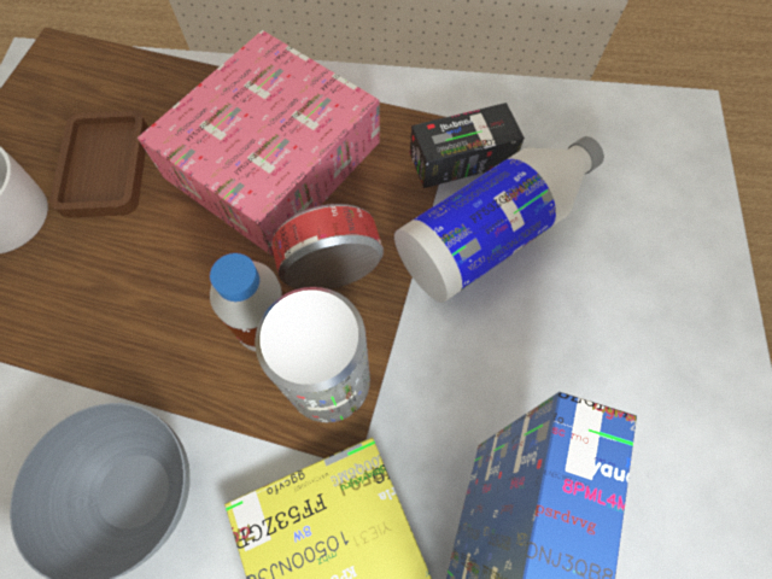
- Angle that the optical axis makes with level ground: 67 degrees
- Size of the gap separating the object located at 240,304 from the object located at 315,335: 1.7 cm
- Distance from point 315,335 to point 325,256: 9.7 cm
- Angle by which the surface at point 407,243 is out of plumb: 0 degrees
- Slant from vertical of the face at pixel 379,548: 90 degrees
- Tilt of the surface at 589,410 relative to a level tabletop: 0 degrees
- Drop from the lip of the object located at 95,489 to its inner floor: 5.2 cm
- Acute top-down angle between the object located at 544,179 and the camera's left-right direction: 36 degrees
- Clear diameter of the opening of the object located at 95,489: 10.9 cm
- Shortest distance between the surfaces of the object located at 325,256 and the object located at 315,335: 4.4 cm
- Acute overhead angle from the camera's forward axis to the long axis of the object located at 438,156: 72 degrees
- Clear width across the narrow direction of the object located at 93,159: 5.9 cm
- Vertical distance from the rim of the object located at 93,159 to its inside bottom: 0.8 cm
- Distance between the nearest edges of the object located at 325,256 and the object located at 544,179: 1.4 cm
